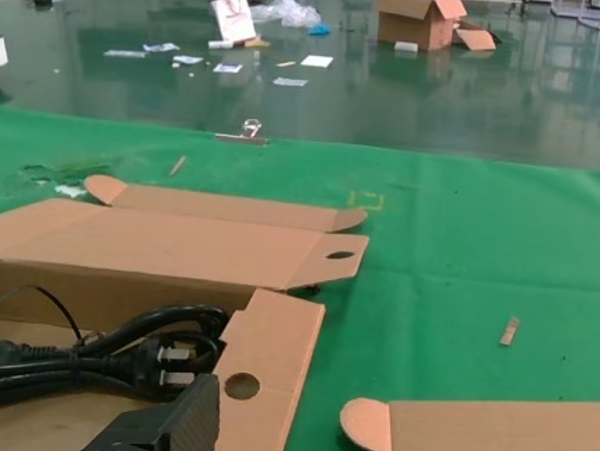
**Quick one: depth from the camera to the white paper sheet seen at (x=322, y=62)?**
376.0 cm, roughly.

